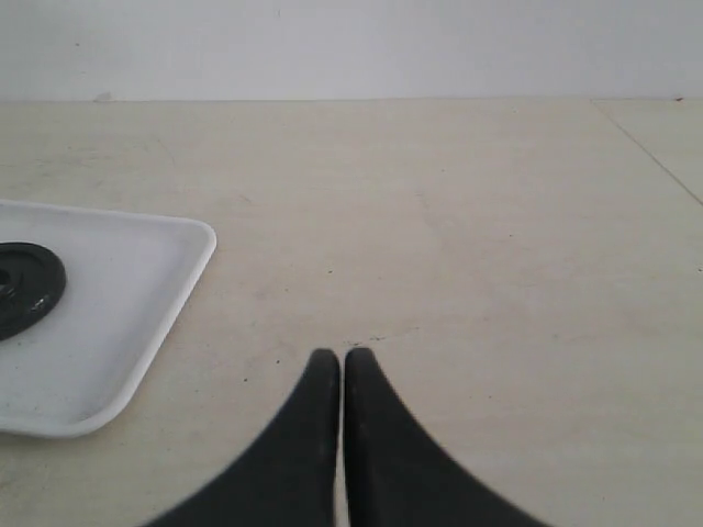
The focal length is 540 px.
Left or right of the gripper: the black plate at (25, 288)? -> left
Is the tray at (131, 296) positioned less than 0.5 m from the arm's fingertips? -> yep
how far ahead along the gripper direction is the black plate
[m] -> 0.222 m
